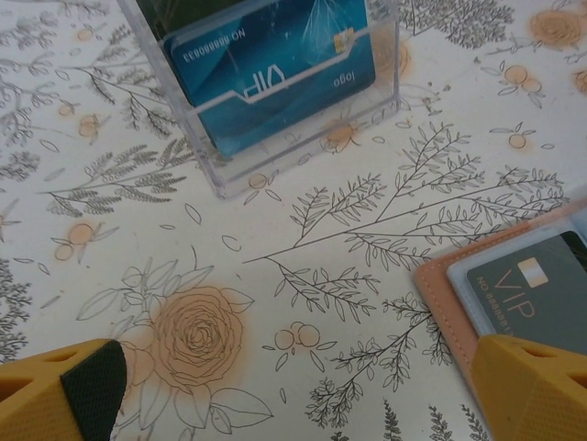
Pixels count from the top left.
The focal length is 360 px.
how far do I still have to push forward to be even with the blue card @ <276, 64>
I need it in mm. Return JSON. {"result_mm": 105}
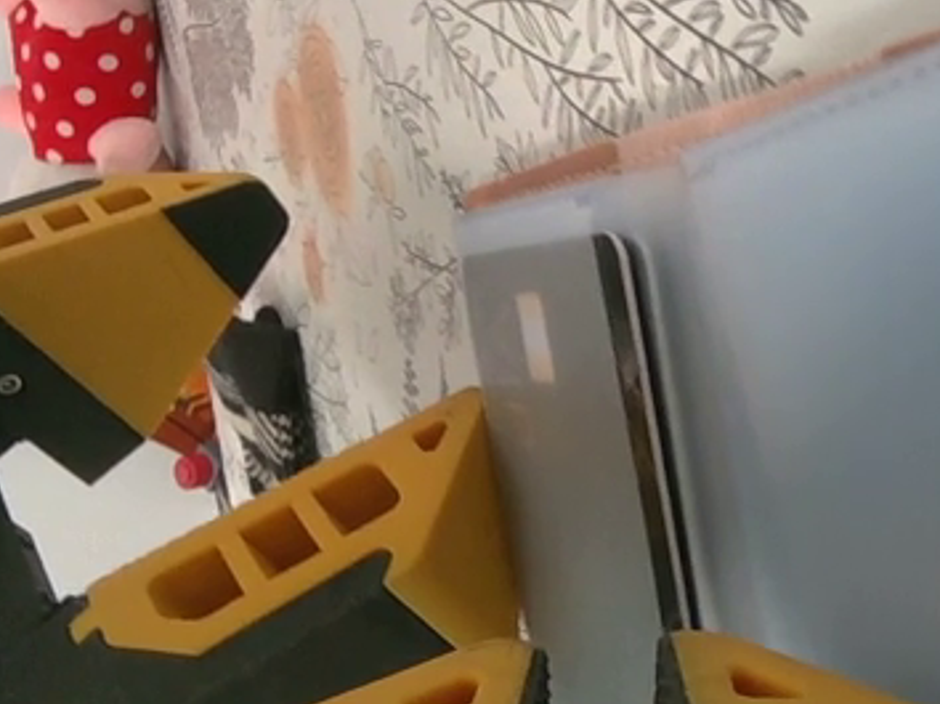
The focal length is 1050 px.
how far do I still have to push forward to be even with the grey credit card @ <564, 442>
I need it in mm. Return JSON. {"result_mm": 38}
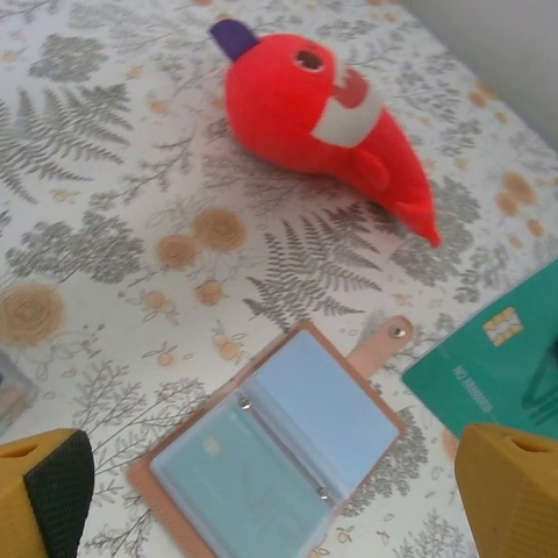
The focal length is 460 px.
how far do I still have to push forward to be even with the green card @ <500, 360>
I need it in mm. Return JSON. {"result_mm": 32}
